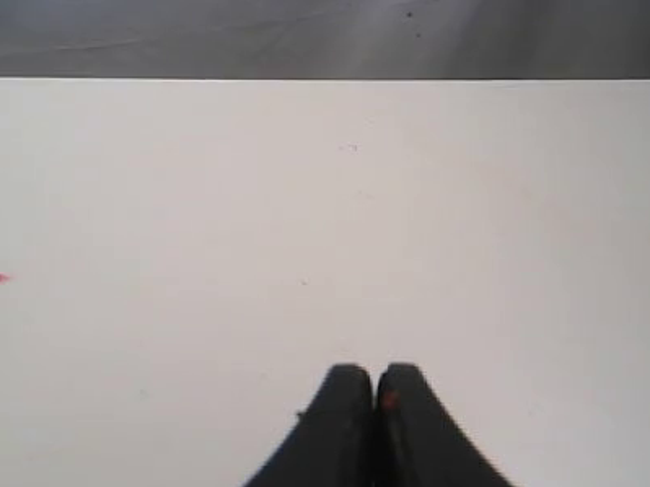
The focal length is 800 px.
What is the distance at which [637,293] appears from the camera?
44.1 centimetres

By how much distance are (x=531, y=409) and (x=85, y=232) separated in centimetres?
28.8

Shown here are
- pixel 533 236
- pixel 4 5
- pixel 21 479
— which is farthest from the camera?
pixel 4 5

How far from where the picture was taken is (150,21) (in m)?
1.202

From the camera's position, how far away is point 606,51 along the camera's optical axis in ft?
4.189

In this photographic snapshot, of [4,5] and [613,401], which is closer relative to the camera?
[613,401]

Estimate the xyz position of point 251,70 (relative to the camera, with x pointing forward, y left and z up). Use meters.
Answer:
(1.266, 0.115, 0.271)

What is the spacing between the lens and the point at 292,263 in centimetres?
47.0

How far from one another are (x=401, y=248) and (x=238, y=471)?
0.187 metres

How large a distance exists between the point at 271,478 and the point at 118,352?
332 millimetres

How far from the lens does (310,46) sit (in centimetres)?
125.6

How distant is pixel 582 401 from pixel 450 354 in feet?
0.219

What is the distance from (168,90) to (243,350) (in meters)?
0.345

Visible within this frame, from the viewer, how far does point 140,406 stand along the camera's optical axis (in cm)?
37.6

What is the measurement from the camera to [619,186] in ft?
1.778

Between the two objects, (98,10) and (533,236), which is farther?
(98,10)

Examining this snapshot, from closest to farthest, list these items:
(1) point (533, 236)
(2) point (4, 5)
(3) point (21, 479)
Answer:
(3) point (21, 479)
(1) point (533, 236)
(2) point (4, 5)

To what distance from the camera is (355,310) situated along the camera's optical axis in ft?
1.417

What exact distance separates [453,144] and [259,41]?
28.15 inches

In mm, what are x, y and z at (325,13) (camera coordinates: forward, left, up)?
(1231, 0, 352)

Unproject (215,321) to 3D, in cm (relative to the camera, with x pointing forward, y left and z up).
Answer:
(42.6, 5.7, -4.1)

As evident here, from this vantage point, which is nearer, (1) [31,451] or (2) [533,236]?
(1) [31,451]

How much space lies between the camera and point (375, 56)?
1267 mm
